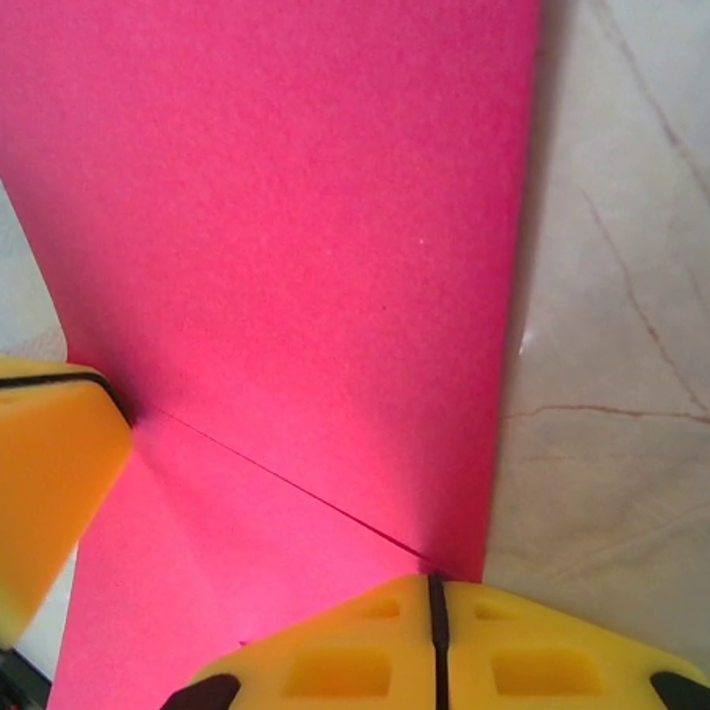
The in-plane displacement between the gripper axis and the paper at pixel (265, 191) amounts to 2.1 centimeters left and 6.0 centimeters up.
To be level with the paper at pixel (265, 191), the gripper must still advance 0.6 centimeters.
